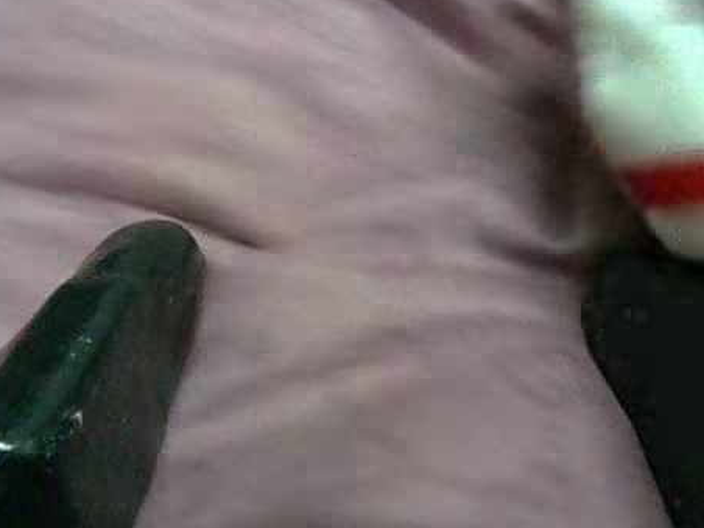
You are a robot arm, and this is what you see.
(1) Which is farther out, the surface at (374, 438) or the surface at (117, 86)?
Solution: The surface at (117, 86).
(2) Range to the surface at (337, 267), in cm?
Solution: 9.8 cm.
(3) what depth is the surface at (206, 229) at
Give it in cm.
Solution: 10.3 cm.
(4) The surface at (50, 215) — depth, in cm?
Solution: 9.8 cm.
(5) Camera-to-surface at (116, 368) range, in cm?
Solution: 6.6 cm.
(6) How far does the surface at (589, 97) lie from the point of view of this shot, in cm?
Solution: 8.6 cm.
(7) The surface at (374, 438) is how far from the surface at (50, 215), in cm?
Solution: 6.0 cm.
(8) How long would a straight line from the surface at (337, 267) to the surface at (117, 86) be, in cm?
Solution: 5.2 cm.
